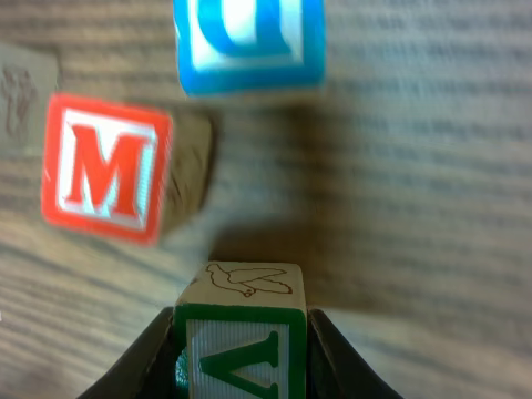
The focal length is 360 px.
Which should a helper touch first if told to work through the objects from left to right in this photo, the sketched block @ [126, 151] or the bird block @ [239, 321]?
the sketched block
If the image were wrongly displayed as its mirror image, which way would one look from the sketched block @ [126, 151] to find the bird block @ [239, 321], right or left?
left
Taking image rows numbered from the bottom, is the row of the bird block @ [239, 321] minus the row of the sketched block @ [126, 151] negative or positive?
negative
If paint floods the photo upward from the bottom, does the sketched block @ [126, 151] stay clear of it longer than the bird block @ [239, 321]?
yes
